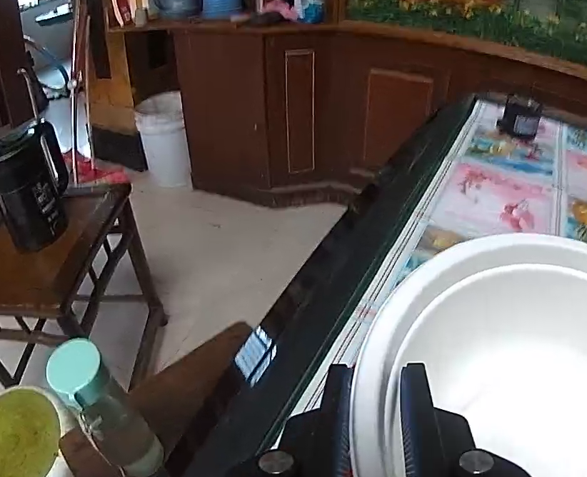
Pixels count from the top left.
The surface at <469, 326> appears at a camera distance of 14.4 cm.
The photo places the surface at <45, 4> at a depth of 371.8 cm.
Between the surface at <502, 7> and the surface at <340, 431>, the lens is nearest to the surface at <340, 431>.
